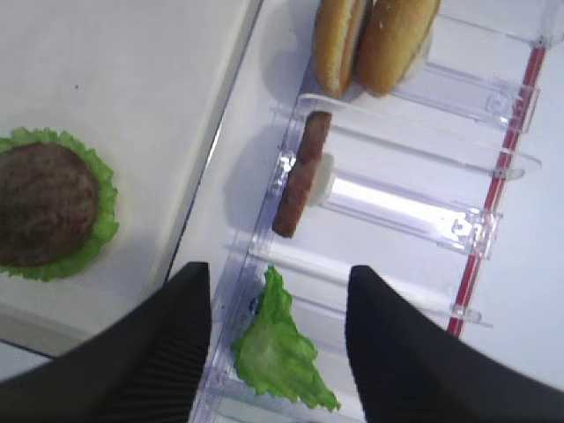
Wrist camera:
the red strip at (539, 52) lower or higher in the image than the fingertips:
higher
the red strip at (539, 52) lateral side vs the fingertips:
right
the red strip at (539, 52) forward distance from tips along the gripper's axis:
265 millimeters
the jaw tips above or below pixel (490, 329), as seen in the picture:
above
